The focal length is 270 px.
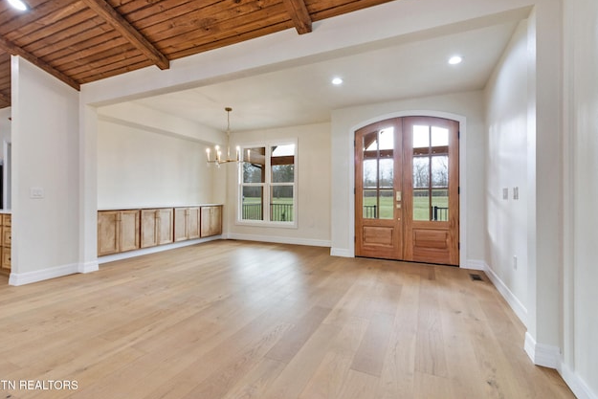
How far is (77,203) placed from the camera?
3985 millimetres

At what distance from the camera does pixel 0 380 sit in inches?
62.8

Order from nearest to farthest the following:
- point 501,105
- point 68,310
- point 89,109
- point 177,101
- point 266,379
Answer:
point 266,379 < point 68,310 < point 501,105 < point 89,109 < point 177,101

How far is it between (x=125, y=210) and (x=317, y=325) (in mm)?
3996

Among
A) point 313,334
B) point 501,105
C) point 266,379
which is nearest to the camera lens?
point 266,379

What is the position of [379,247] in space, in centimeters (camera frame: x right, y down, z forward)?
(141, 84, 481)

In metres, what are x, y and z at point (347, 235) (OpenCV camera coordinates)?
(0.90, 0.67, 5.04)

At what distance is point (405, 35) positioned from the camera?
87.6 inches

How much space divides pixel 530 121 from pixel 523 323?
1.72 meters

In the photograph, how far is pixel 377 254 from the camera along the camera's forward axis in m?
4.82

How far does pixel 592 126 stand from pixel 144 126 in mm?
5910

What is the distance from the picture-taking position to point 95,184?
4.08 m

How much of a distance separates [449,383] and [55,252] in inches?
186

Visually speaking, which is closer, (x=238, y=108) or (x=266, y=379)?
(x=266, y=379)

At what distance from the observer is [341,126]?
5091 mm

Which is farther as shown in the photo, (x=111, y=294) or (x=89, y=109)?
(x=89, y=109)

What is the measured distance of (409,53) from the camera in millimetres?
3099

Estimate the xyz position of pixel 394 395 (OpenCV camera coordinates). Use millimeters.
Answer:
(523, 1074, 1502)

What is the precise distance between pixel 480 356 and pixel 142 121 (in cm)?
580

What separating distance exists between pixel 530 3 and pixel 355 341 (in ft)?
8.74

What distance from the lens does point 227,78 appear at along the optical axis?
3.07 m

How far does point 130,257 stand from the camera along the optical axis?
4893 millimetres
